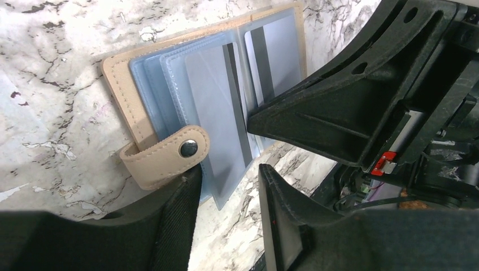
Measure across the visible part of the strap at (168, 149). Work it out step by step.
True size ≈ 4.1 cm
Endpoints: (131, 173), (203, 128)
Apparent size = √((203 - 131)² + (173 - 128)²) = 85 px
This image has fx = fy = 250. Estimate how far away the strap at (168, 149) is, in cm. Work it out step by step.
Depth = focal length · true size / apparent size = 250 · 4.1 / 85 = 12.1 cm
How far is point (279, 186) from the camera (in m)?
0.104
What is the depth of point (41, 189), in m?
0.104
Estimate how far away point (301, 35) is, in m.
0.208
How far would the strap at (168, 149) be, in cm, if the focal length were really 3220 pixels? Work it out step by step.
Depth = focal length · true size / apparent size = 3220 · 4.1 / 85 = 155.3 cm
